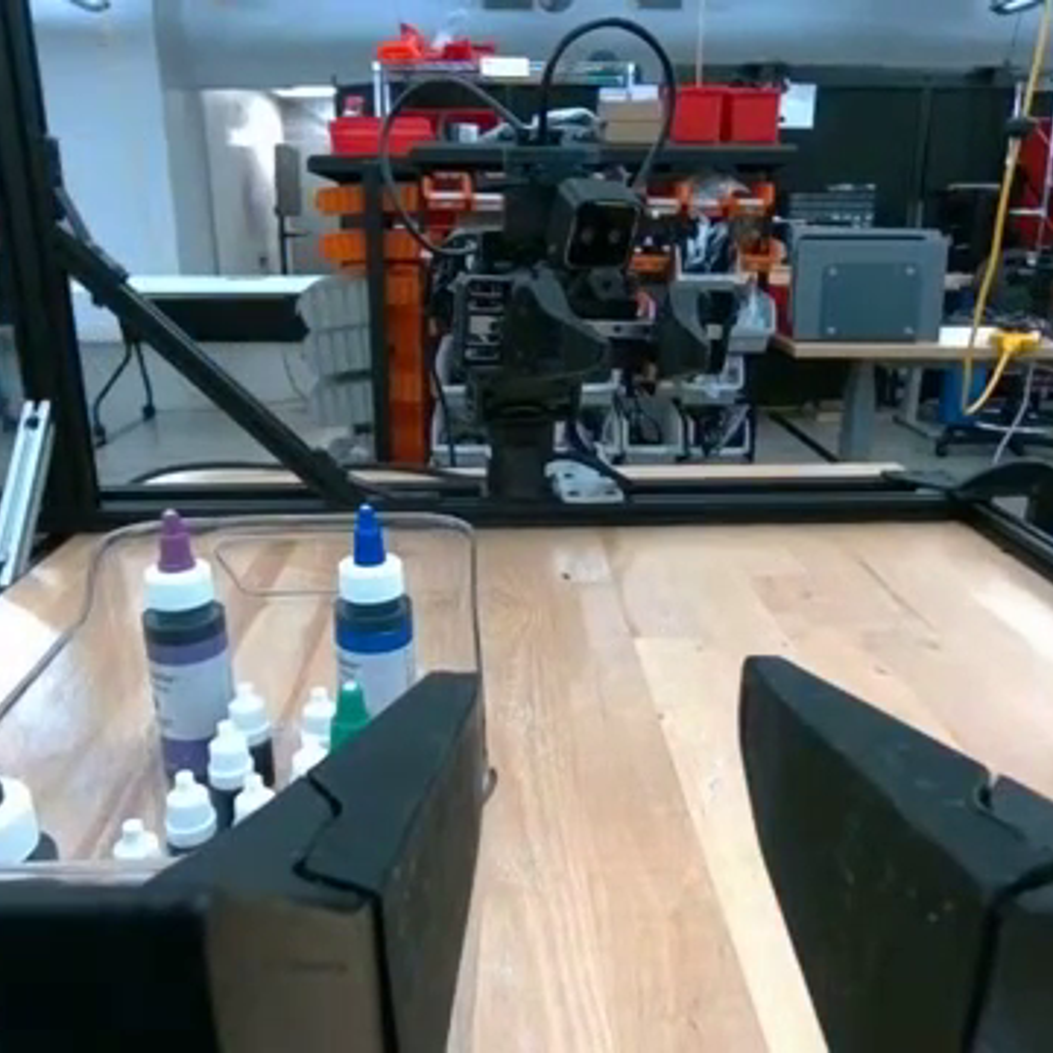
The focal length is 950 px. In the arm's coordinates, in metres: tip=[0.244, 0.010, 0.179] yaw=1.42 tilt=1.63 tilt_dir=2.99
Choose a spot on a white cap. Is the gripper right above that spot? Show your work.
White cap: at (188, 802)
Where the gripper would land: below the image
Gap right in the image ≈ -0.138 m
Gap up in the image ≈ 0.204 m
Image right, in the arm's axes = (cos(yaw), sin(yaw)) = (cos(1.42), sin(1.42)) = (0.150, 0.989)
Image up, in the arm's axes = (-sin(yaw), cos(yaw)) = (-0.989, 0.150)
Move = gap right × image right + gap up × image up = -0.138 × (0.150, 0.989) + 0.204 × (-0.989, 0.150) = (-0.222, -0.106) m
New position = tip + move = (0.244, 0.010) + (-0.222, -0.106) = (0.022, -0.096) m
Length of the move = √((-0.222)² + (-0.106)²) = 0.246 m
Lined up (within 0.02 m)? 0.246 ≥ 0.02, so no
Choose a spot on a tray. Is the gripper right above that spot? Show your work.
Tray: at (71, 741)
Where the gripper would land: below the image
Gap right in the image ≈ -0.239 m
Gap up in the image ≈ 0.315 m
Image right, in the arm's axes = (cos(yaw), sin(yaw)) = (cos(1.42), sin(1.42)) = (0.150, 0.989)
Image up, in the arm's axes = (-sin(yaw), cos(yaw)) = (-0.989, 0.150)
Move = gap right × image right + gap up × image up = -0.239 × (0.150, 0.989) + 0.315 × (-0.989, 0.150) = (-0.347, -0.189) m
New position = tip + move = (0.244, 0.010) + (-0.347, -0.189) = (-0.103, -0.179) m
Length of the move = √((-0.347)² + (-0.189)²) = 0.395 m
Lined up (within 0.02 m)? 0.395 ≥ 0.02, so no
